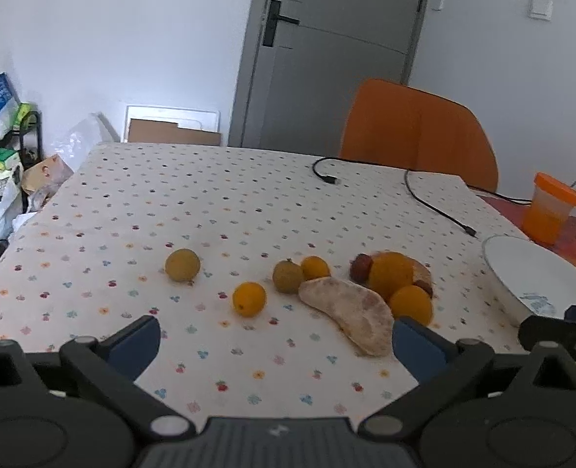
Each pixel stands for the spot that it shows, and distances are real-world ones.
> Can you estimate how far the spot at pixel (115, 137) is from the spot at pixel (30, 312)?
165.7 cm
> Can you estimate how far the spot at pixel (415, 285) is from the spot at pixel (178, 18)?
169.3 cm
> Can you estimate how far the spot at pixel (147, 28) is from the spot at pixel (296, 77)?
78.1 cm
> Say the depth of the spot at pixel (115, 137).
163.4 cm
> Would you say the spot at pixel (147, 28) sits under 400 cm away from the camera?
Yes
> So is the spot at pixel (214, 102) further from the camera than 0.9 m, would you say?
Yes
